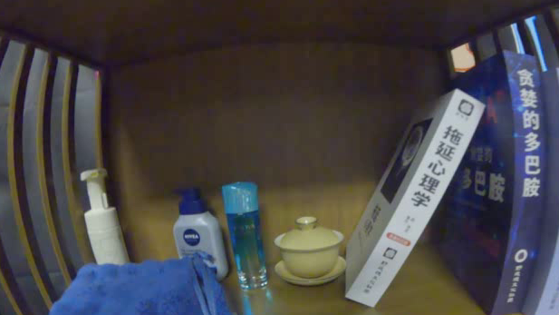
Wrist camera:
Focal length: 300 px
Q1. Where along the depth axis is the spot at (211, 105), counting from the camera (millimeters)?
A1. 409 millimeters

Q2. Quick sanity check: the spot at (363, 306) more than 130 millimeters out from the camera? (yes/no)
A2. yes

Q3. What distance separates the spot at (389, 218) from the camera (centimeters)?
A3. 24.7 centimeters

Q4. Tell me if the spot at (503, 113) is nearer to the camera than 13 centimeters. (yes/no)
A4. no

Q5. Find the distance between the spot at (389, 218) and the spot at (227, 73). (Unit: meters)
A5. 0.312 meters

